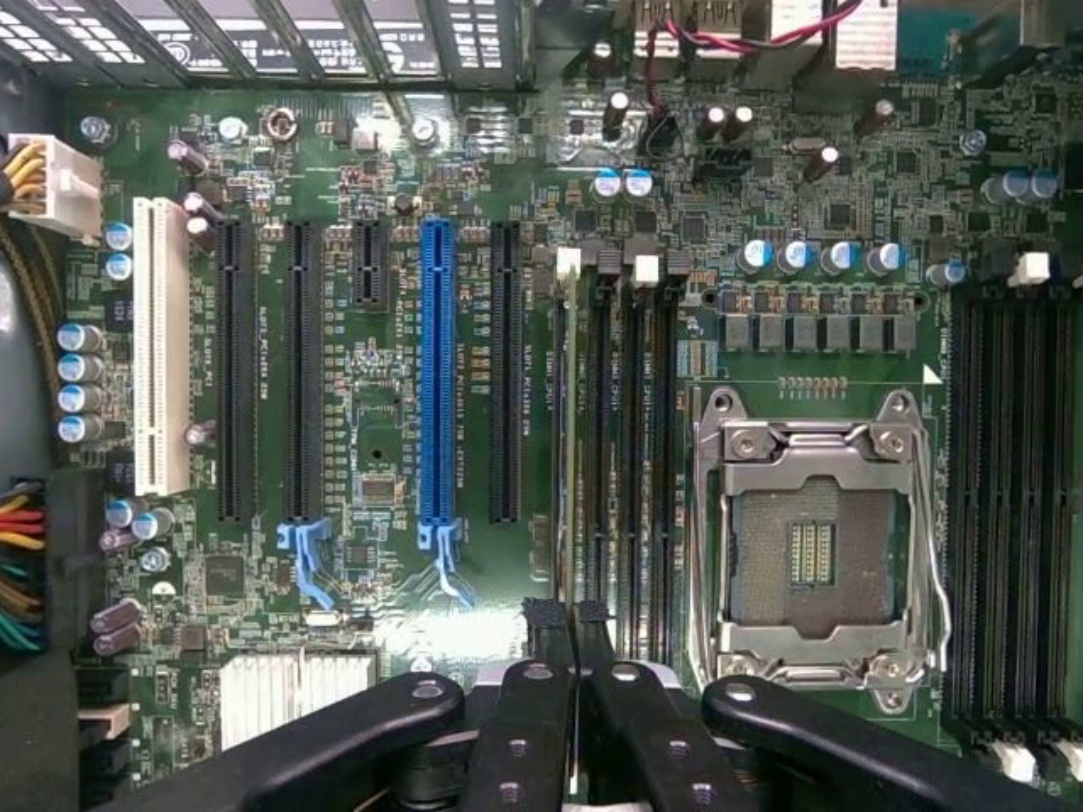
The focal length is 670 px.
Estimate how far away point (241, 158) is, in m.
0.205
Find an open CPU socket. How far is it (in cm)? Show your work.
Location: (814, 550)
Opposite edges: (817, 687), (823, 420)
Apparent size = √((823 - 817)² + (687 - 420)²) = 267 px
Real size ≈ 8.4 cm
Depth = focal length · real size / apparent size = 670 · 8.4 / 267 = 21.1 cm
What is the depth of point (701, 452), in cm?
20.8
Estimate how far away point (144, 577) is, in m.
0.208
